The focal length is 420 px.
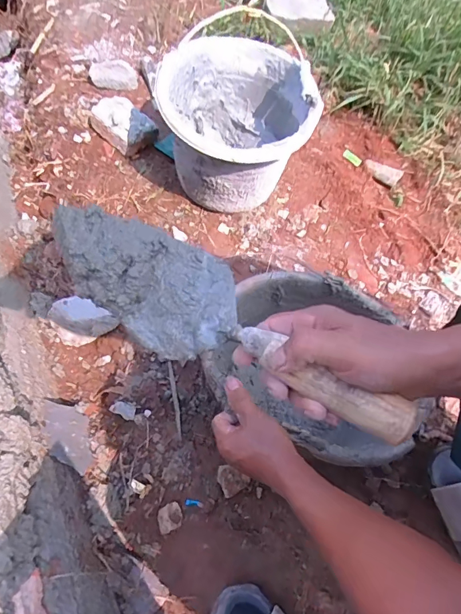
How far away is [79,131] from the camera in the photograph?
83.0 centimetres

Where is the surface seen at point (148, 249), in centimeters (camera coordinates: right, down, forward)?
(-6.5, -4.5, 32.8)

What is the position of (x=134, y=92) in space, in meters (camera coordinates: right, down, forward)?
(-0.207, -0.462, 0.908)

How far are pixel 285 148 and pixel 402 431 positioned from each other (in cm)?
46.2

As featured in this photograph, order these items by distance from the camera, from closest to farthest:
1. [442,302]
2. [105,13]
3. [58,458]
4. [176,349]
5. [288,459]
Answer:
1. [176,349]
2. [288,459]
3. [58,458]
4. [442,302]
5. [105,13]

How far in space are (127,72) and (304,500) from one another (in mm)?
899

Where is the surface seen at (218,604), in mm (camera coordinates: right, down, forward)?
(-15, 384, 530)

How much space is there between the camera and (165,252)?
13.42 inches

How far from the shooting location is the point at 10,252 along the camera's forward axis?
71.9cm

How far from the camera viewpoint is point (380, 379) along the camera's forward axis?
26.7 cm

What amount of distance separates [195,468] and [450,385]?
421 millimetres

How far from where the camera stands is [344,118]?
992 mm

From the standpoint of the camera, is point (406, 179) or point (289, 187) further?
point (406, 179)

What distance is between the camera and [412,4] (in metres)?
1.115

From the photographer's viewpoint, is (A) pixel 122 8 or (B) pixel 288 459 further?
(A) pixel 122 8

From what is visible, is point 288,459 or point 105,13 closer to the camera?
point 288,459

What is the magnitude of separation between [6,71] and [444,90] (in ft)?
3.418

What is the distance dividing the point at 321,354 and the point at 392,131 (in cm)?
91.9

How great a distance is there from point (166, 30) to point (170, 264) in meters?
0.930

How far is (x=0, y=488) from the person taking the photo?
418 mm

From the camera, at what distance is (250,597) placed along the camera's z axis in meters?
0.531

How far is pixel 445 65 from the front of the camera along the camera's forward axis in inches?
37.78

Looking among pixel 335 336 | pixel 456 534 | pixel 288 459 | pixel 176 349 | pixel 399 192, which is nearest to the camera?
pixel 335 336
